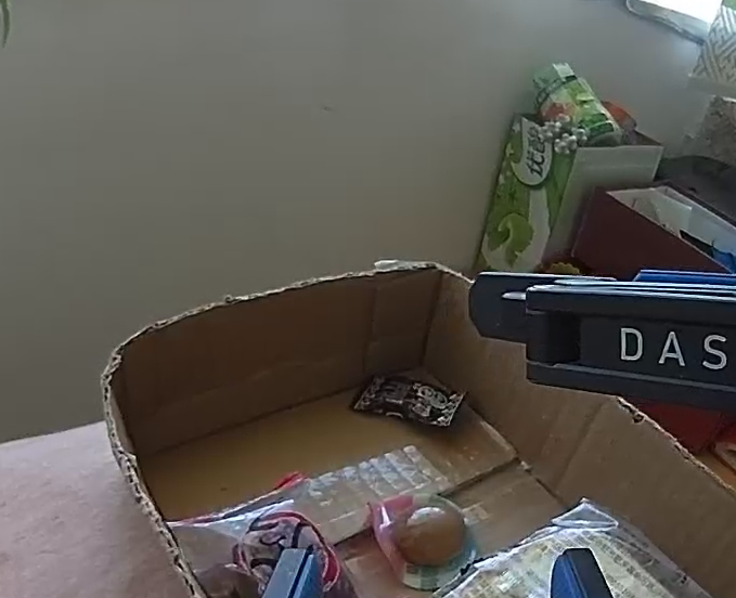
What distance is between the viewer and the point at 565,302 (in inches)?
4.87

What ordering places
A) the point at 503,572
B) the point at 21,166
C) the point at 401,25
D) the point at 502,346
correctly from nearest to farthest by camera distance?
1. the point at 503,572
2. the point at 502,346
3. the point at 21,166
4. the point at 401,25

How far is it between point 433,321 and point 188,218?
0.44 meters

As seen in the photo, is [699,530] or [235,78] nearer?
[699,530]

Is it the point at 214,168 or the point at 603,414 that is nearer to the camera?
the point at 603,414

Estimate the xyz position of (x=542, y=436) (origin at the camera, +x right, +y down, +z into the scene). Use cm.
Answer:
(7.6, 5.9, 27.8)

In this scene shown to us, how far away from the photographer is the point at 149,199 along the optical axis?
0.65 metres

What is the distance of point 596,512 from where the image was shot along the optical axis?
215 mm

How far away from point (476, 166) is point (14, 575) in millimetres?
752

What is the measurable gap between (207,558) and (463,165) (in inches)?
28.11

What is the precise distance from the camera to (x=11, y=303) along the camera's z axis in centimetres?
61.7

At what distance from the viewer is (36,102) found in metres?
0.54

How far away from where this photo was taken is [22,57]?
51.0 centimetres

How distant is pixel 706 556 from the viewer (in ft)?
0.70

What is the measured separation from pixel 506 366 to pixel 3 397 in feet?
1.97

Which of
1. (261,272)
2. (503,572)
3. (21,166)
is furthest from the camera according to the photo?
(261,272)

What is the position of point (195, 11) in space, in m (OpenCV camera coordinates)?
(-0.166, -0.274, 0.577)

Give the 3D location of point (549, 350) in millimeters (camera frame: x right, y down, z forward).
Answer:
(35, 10, 126)

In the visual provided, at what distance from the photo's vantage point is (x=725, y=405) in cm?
9.9

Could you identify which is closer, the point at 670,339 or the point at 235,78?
the point at 670,339

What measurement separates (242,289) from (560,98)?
0.45m

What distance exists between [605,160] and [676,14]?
1.017 ft

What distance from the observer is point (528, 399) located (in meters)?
0.28
